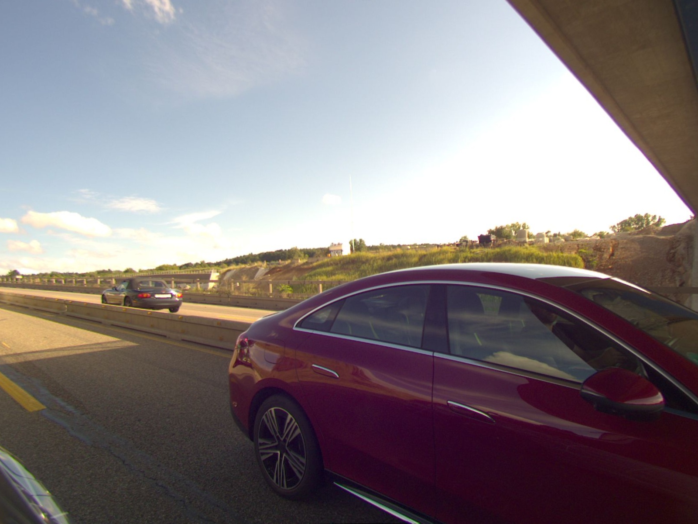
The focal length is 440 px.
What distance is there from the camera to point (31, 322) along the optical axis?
518 inches

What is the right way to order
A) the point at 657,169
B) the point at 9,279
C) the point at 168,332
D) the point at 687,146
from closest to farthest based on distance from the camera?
1. the point at 168,332
2. the point at 687,146
3. the point at 657,169
4. the point at 9,279

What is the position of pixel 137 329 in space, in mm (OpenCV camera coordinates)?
(-4890, 1520, 10367)

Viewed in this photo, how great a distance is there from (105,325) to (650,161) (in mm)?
23326

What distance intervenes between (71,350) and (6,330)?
4.64 m

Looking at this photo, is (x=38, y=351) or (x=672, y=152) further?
(x=672, y=152)

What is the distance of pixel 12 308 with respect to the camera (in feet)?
61.3

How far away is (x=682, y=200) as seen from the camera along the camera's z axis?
30.3 m

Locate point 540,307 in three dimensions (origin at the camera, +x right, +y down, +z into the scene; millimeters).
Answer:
(1373, 317, 3052)

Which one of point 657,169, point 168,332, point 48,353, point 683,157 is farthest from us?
point 657,169

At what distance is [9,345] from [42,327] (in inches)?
130

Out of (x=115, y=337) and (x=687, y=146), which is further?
(x=687, y=146)

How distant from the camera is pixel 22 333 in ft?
34.9

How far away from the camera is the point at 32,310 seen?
17.0 metres

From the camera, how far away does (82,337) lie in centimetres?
979

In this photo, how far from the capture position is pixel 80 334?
10.4 m

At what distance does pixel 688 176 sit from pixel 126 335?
28.4 m

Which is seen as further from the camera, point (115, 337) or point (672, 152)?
point (672, 152)

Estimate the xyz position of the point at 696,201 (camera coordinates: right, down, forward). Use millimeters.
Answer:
(25857, -4389, 31127)

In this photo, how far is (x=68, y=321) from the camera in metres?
13.2

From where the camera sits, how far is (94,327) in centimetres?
1153

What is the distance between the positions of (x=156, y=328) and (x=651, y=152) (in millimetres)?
20958

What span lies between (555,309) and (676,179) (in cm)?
2816
